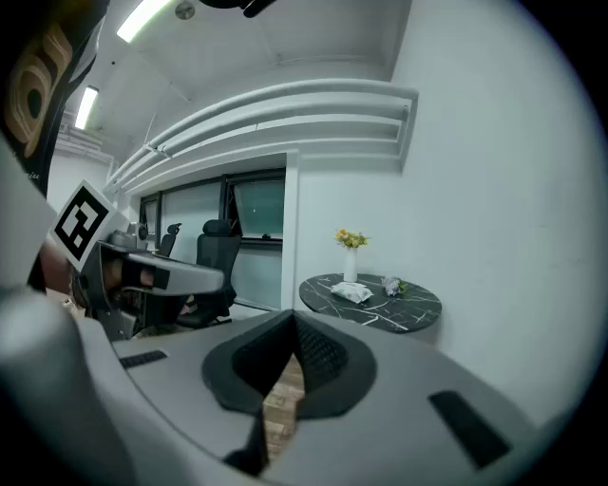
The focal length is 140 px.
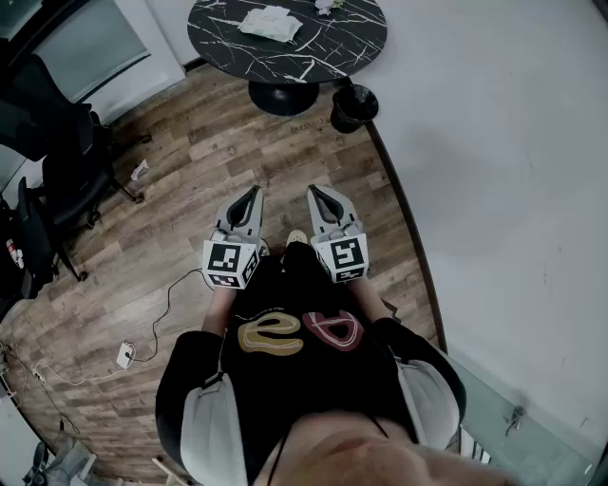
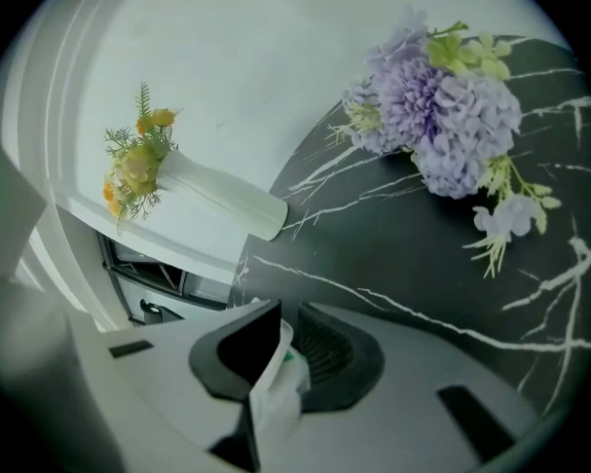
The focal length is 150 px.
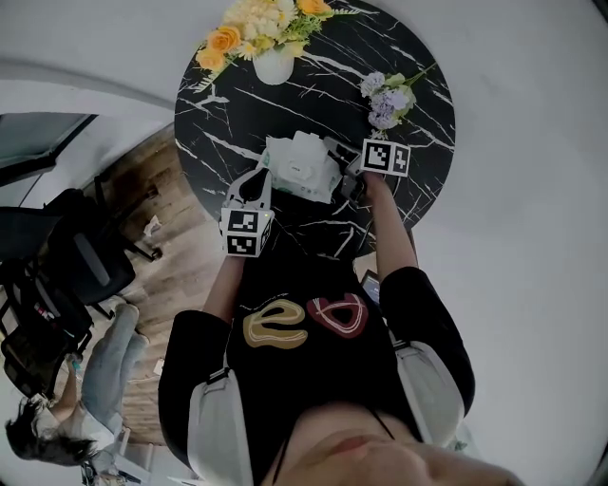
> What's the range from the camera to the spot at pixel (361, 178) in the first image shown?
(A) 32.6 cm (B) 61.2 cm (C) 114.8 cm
C
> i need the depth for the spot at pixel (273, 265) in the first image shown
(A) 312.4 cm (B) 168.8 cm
B
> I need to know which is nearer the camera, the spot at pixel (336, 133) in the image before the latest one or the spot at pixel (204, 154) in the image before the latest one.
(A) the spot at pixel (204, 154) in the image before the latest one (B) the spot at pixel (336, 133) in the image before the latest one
B
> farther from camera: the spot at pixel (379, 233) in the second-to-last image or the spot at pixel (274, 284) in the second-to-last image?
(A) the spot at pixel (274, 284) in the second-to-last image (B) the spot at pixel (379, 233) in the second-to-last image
A
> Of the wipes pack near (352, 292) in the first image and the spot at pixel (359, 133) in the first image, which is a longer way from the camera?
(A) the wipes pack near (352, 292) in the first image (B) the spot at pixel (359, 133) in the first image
B
